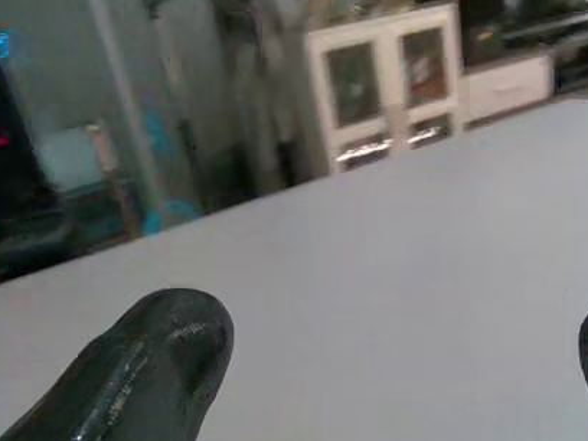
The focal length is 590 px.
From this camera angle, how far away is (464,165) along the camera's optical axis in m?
0.827

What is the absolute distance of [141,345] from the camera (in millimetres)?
78

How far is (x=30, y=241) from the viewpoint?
0.854 meters

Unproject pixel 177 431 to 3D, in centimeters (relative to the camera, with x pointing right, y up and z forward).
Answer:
(-1.6, -3.0, 8.4)

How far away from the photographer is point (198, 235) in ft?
2.647

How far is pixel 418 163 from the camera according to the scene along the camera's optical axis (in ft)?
2.856

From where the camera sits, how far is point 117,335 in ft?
0.266

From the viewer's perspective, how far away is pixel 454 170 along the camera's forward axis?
2.686 feet

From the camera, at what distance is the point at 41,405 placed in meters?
0.069

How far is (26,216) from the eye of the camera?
3.002 feet

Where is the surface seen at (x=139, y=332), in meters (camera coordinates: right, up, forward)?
(-0.021, -0.015, 0.081)

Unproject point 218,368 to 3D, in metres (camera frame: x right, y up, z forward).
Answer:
(-0.013, -0.025, 0.101)
